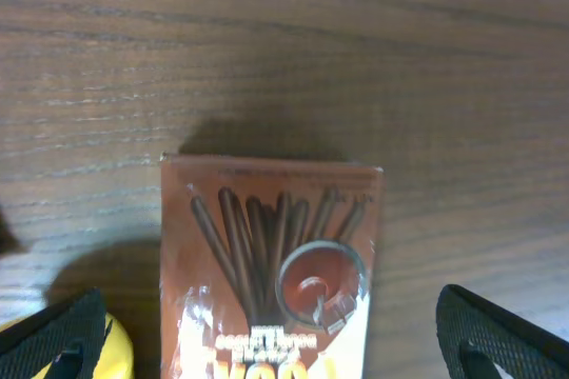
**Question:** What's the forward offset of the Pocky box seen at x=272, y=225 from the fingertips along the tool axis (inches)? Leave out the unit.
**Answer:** 1.2

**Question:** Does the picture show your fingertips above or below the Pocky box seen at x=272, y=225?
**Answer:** below

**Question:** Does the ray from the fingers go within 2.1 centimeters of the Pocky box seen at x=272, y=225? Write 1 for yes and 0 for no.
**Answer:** 1

